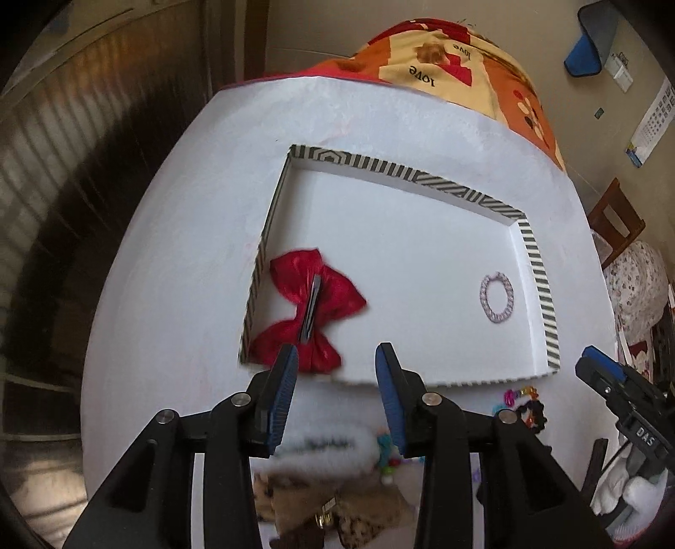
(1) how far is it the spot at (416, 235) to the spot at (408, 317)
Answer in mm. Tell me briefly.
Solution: Looks like 96mm.
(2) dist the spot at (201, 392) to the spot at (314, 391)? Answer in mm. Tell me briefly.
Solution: Around 92mm, point to point.
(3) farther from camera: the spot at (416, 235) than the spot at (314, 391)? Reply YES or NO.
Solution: YES
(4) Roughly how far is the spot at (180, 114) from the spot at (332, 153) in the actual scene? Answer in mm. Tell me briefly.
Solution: About 368mm, straight-line.
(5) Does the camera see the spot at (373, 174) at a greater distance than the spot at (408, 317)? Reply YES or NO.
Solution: YES
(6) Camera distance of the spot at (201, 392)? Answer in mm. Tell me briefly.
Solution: 173mm from the camera.
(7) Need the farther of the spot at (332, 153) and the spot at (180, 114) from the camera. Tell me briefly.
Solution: the spot at (180, 114)
